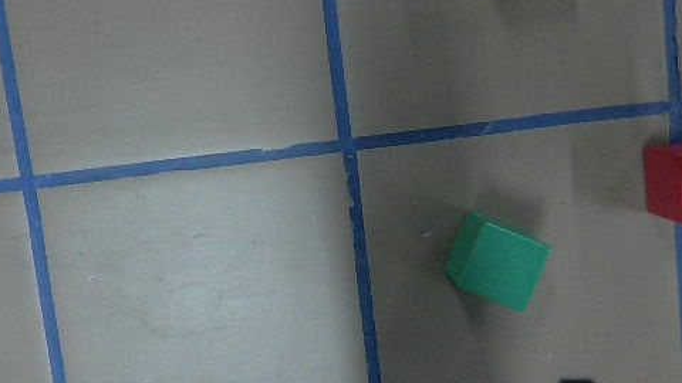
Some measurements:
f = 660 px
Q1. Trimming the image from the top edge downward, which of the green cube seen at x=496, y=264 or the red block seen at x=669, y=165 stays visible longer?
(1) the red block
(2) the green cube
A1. (2)

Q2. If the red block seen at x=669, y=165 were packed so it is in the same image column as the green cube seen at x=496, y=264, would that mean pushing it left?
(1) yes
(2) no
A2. (1)

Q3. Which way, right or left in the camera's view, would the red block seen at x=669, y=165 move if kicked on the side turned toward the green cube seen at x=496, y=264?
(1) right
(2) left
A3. (1)

